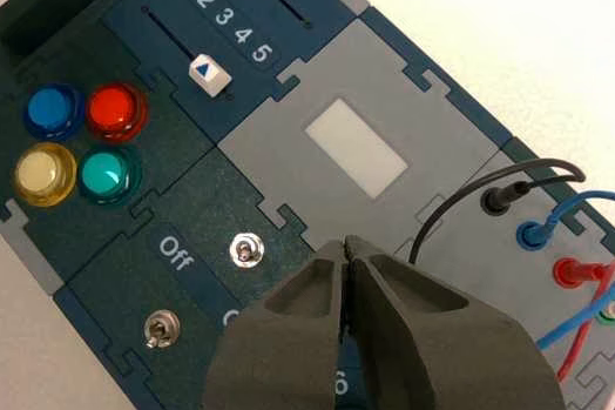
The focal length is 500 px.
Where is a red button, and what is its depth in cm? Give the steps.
Position in the image: (116, 103)
Edges: (117, 82), (117, 142)
Apparent size = 142 − 82 = 60 px
Physical size ≈ 3.0 cm
Distance from the camera = focal length × physical size ÷ apparent size = 500 × 3.0 ÷ 60 = 25.0 cm
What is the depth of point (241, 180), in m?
0.246
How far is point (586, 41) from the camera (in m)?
0.340
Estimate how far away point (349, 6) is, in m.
0.262
